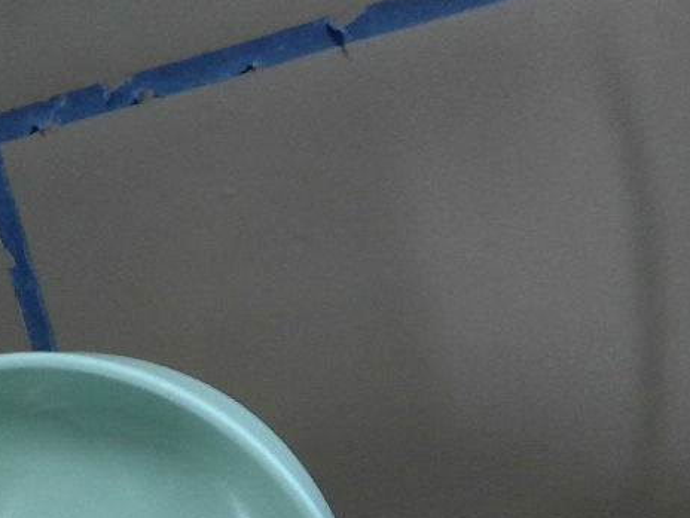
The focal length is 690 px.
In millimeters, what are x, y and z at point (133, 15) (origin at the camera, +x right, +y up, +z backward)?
(-69, 79, -222)

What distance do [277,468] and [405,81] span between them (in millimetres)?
123

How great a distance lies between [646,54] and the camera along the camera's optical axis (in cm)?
21.3

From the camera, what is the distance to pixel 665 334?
223 mm

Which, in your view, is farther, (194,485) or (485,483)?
(485,483)

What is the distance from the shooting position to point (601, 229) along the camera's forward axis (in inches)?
8.67

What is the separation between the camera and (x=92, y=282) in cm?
23.3

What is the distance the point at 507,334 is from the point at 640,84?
0.086 meters

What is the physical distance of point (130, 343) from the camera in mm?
235

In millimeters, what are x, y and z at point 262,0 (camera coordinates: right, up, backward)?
(-26, 81, -218)

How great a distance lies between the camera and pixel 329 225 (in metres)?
0.226

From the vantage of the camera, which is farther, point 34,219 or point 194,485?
point 34,219

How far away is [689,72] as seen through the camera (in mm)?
213

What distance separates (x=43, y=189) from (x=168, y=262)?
50 mm

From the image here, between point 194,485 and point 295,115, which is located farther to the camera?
point 295,115

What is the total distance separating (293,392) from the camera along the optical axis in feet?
0.764

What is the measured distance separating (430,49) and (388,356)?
0.098 meters

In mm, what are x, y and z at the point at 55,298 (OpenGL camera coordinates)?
(-101, -14, -235)

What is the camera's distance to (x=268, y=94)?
222 mm

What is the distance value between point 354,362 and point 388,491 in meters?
0.047

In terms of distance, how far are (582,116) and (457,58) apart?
0.138ft
